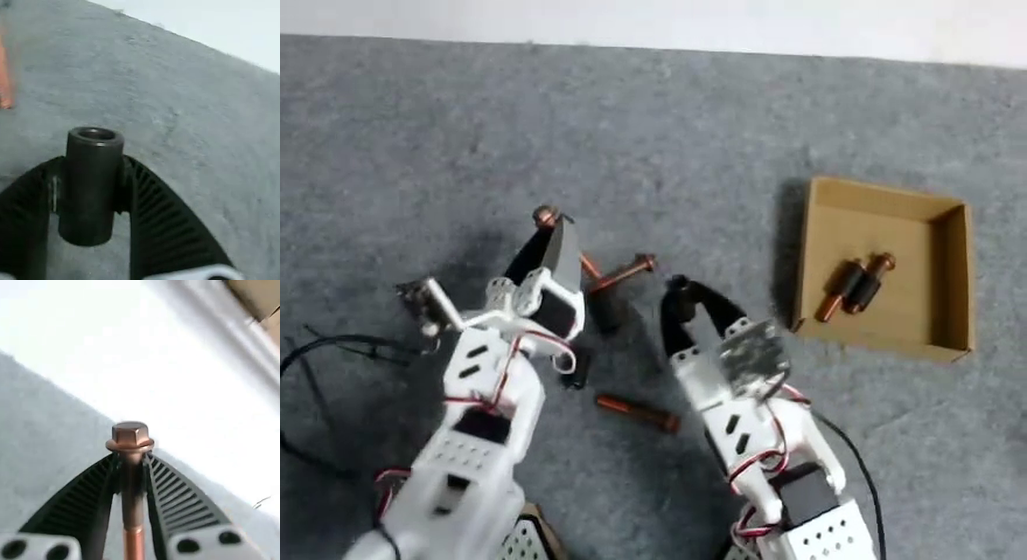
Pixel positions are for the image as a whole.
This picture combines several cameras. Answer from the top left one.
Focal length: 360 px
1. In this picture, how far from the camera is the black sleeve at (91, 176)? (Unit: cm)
11.8
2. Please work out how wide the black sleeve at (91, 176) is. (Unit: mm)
22
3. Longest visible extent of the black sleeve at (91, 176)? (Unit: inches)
1.6
